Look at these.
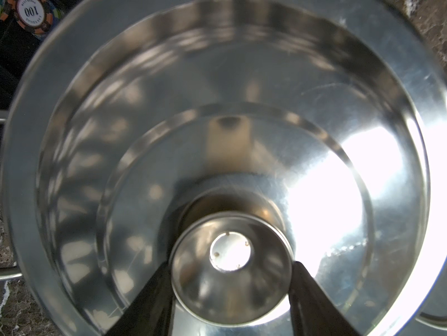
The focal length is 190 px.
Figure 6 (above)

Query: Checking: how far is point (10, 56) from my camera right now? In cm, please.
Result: 22.7
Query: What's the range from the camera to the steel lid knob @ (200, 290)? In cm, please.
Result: 10.3
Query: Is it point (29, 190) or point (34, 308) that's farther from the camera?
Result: point (34, 308)
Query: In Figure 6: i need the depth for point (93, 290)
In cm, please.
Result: 11.9
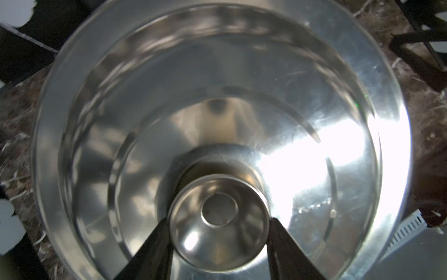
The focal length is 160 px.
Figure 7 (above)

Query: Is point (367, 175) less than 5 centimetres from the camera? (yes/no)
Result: No.
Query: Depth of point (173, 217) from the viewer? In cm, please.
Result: 7.8
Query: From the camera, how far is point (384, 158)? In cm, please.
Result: 10.3
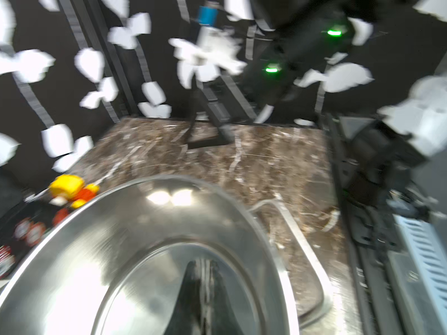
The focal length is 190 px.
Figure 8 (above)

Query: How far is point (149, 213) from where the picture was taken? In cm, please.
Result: 27.9
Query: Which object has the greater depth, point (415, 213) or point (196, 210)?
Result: point (415, 213)
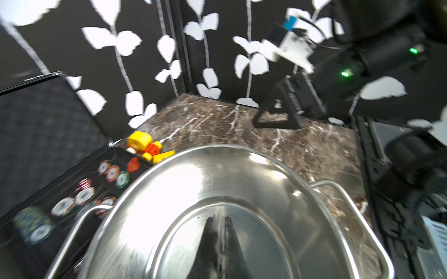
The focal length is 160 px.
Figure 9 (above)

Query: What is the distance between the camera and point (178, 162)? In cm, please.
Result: 25.9
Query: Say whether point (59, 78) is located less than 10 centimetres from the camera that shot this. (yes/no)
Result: No.
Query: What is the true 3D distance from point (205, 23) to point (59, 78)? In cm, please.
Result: 50.9
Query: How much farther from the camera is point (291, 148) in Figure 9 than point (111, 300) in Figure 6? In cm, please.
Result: 35.4
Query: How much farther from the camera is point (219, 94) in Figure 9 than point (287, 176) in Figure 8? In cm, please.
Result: 34.1
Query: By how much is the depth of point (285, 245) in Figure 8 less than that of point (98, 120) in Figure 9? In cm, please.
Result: 10.0
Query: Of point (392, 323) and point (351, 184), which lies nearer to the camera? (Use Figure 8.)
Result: point (392, 323)
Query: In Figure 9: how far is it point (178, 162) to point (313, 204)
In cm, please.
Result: 19.8
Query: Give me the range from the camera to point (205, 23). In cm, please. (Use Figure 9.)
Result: 63.3
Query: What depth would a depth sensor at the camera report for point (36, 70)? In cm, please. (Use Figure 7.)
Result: 40.1
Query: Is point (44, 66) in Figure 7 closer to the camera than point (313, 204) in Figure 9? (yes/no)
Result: No.
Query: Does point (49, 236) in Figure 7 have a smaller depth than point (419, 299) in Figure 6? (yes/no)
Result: Yes.
